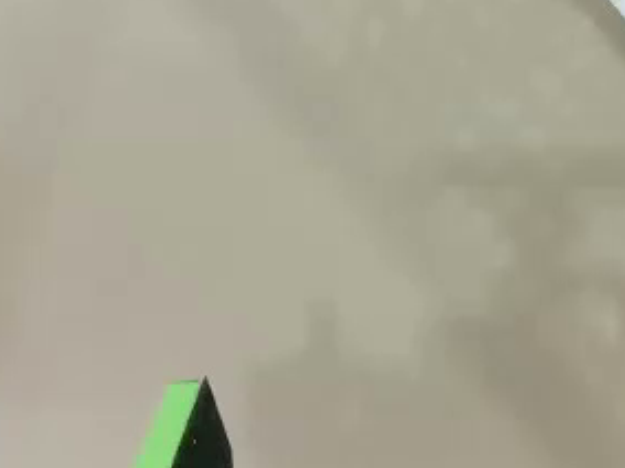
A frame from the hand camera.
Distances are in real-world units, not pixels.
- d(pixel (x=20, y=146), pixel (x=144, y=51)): 63 mm
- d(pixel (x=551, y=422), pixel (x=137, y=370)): 142 mm
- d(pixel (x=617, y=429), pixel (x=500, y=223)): 75 mm
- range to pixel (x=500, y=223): 241 mm
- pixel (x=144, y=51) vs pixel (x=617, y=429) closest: pixel (x=617, y=429)
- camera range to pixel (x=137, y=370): 277 mm
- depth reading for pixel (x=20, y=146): 293 mm
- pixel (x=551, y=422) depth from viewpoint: 236 mm
